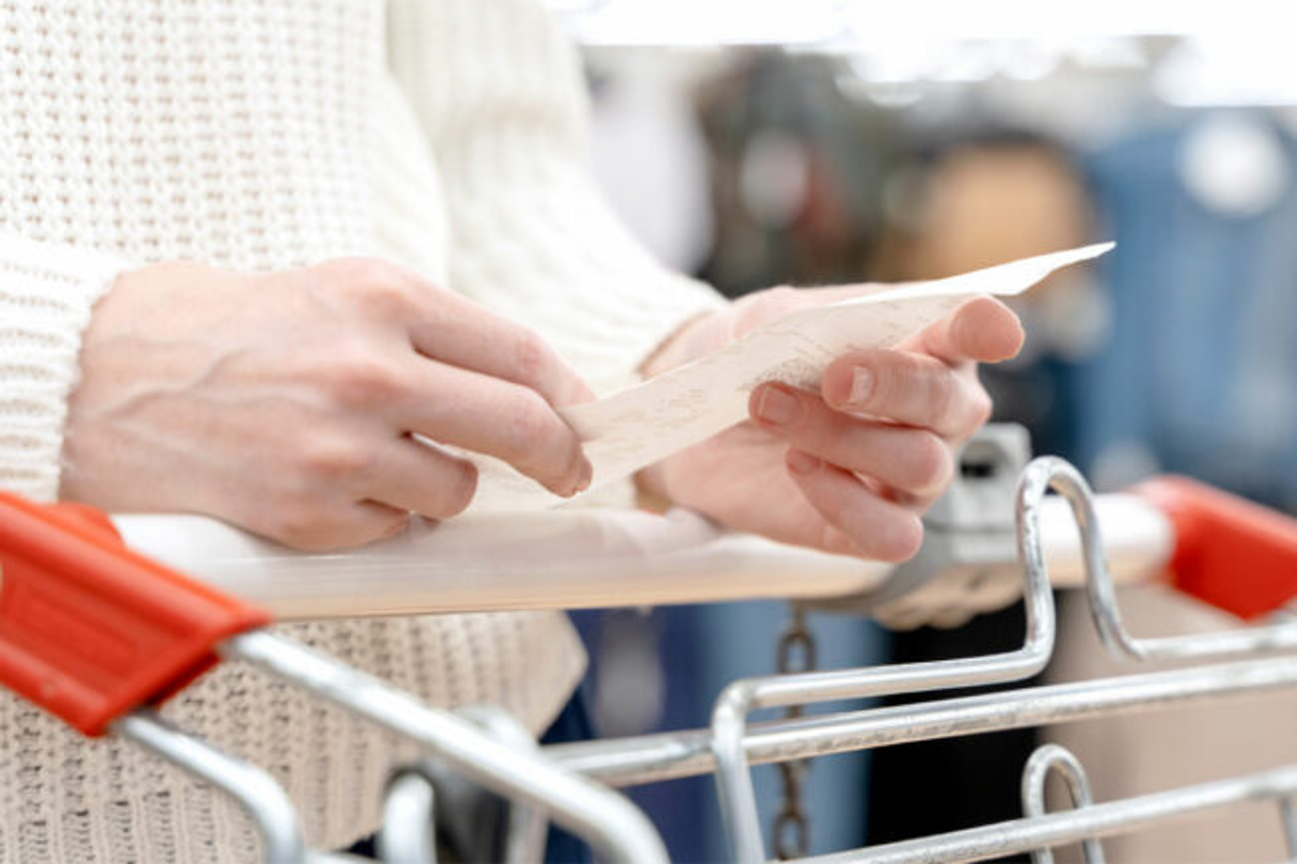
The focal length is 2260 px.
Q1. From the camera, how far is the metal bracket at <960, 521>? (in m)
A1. Around 0.687 metres.

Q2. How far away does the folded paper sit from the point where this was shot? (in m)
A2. Around 0.526 metres.

